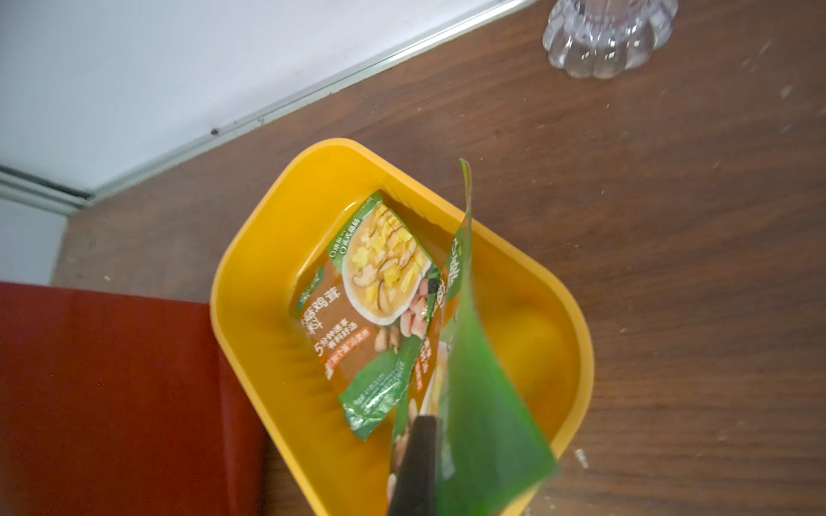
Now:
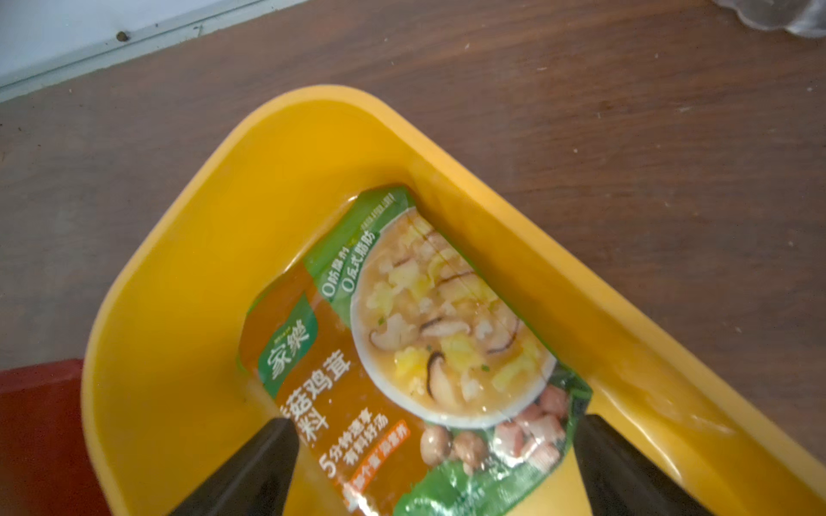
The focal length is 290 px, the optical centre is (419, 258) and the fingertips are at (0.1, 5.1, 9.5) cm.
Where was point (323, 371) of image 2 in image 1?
[324, 297]
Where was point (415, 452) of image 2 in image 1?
[371, 345]
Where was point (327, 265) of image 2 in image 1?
[333, 241]
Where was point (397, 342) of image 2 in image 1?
[368, 281]
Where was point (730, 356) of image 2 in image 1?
[571, 262]
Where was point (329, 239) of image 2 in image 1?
[337, 227]
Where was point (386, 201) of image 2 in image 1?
[367, 201]
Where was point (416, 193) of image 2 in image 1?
[386, 194]
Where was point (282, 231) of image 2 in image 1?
[311, 228]
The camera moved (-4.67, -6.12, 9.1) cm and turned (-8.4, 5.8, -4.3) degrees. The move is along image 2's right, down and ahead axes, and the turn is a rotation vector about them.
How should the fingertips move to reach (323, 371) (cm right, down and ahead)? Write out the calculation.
In image 1: (324, 297)
Lens distortion: small
Corrected for the turn = (324, 297) rotated by (8.4, -5.8, 4.3) degrees = (290, 246)
Parallax in y = 246 − 371 = -125 px
Pixels from centre = 246 − 258 = -12 px
Depth = (focal length × move down − pixels from centre × move ahead) ÷ parallax = (290 × (-6.12) − (-12) × 9.1) ÷ (-125) = (-1774.8 − (-109.2)) ÷ (-125) = -1665.6 ÷ (-125) = 13.3 cm
Right of the camera ≈ -4.4 cm
Down from the camera ≈ 4.9 cm
Offset = (right, down, depth) − fingertips = (-4.4, 4.9, 13.3) − (0.1, 5.1, 9.5) = (-4.5, -0.2, 3.8) cm
Between the fingers? no
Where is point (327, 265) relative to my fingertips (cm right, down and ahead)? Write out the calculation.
In image 1: (333, 241)
Lens distortion: small
Corrected for the turn = (333, 241) rotated by (8.4, -5.8, 4.3) degrees = (301, 188)
Parallax in y = 188 − 265 = -77 px
Pixels from centre = 188 − 258 = -70 px
Depth = (focal length × move down − pixels from centre × move ahead) ÷ parallax = (290 × (-6.12) − (-70) × 9.1) ÷ (-77) = (-1774.8 − (-637)) ÷ (-77) = -1137.8 ÷ (-77) = 14.8 cm
Right of the camera = (x − centre x) × depth ÷ focal length = (327 − 419) × 14.8 ÷ 290 = -4.7 cm
Down from the camera = (y − centre y) × depth ÷ focal length = (265 − 258) × 14.8 ÷ 290 = 0.4 cm
Offset = (right, down, depth) − fingertips = (-4.7, 0.4, 14.8) − (0.1, 5.1, 9.5) = (-4.8, -4.7, 5.3) cm
Between the fingers? no
